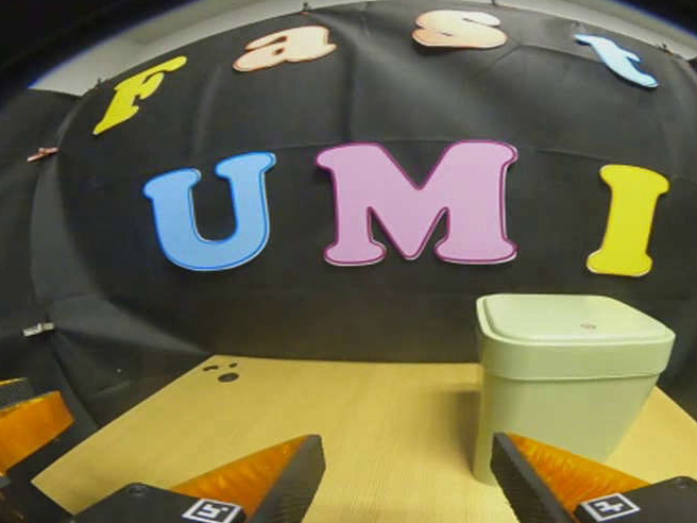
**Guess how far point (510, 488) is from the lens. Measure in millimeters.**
83 mm.

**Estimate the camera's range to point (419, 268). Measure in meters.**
0.618 m.

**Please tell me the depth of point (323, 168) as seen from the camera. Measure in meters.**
Roughly 0.577 m.

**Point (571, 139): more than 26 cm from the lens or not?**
Yes

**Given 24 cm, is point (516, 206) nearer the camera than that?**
No

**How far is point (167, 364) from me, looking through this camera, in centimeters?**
Roughly 74.7 cm from the viewpoint.

